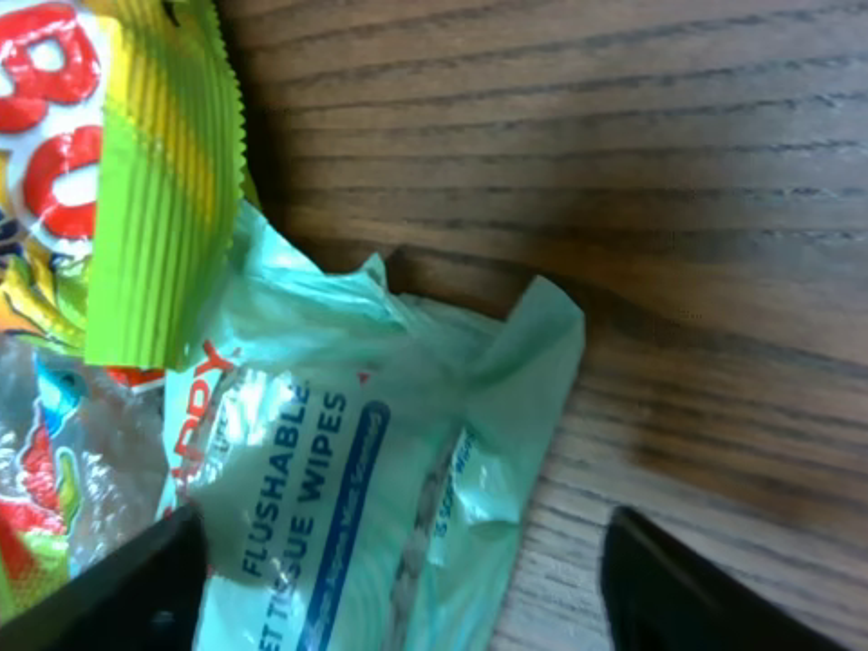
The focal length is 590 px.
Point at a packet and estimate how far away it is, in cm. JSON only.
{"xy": [364, 404], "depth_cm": 9.7}
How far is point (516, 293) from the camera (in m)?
0.116
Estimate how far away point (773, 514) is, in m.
0.104
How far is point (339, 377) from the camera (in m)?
0.098
